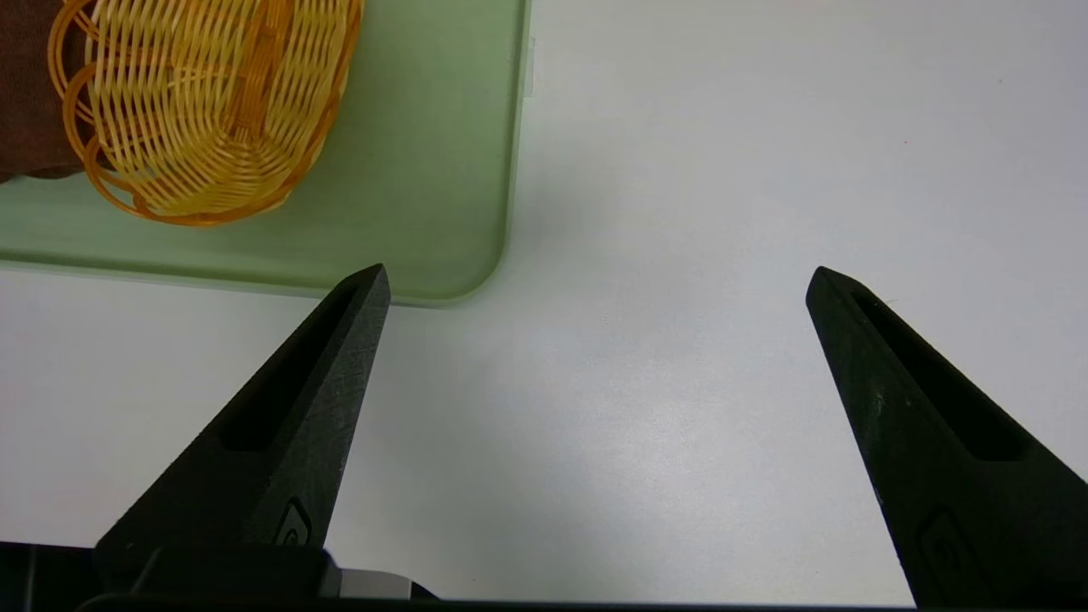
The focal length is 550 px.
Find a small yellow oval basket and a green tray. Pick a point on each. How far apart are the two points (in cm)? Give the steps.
Small yellow oval basket: at (201, 92), depth ~ 25.6 cm
Green tray: at (398, 202), depth ~ 27.9 cm
Offset in the image plane ~ 9.9 cm
Depth offset = 27.9 - 25.6 = 2.3 cm
Distance = sqrt(offset in the image plane**2 + depth offset**2) = sqrt(9.9**2 + 2.3**2) = 10.2 cm
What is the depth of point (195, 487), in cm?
6.7
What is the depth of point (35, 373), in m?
0.28
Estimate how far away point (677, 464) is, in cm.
28.8
